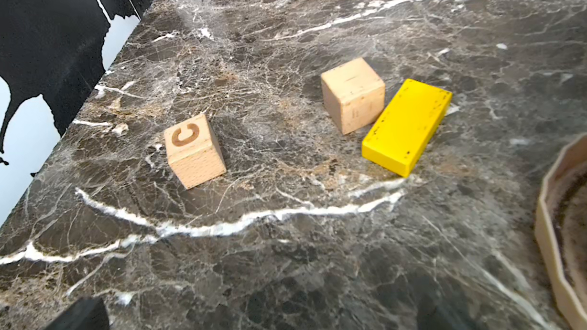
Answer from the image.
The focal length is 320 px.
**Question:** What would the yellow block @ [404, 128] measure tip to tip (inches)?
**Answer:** 2.3

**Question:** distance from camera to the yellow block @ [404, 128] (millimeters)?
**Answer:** 186

